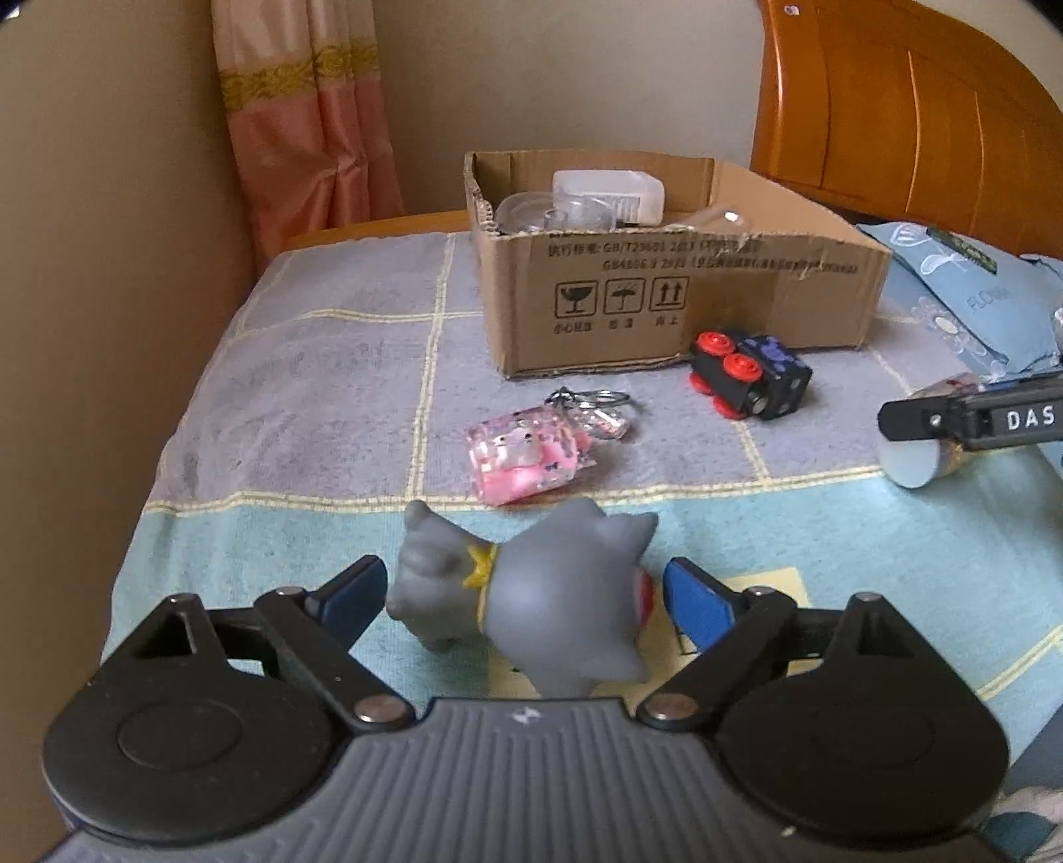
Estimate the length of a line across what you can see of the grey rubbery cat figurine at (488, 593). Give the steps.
Physical size ~ 6.7 cm
Opposite edges: (388, 586), (642, 604)
Size in the image = sqrt((642 - 388)**2 + (604 - 586)**2) = 255 px
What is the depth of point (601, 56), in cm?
71.8
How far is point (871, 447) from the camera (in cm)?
21.6
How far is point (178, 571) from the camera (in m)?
0.165
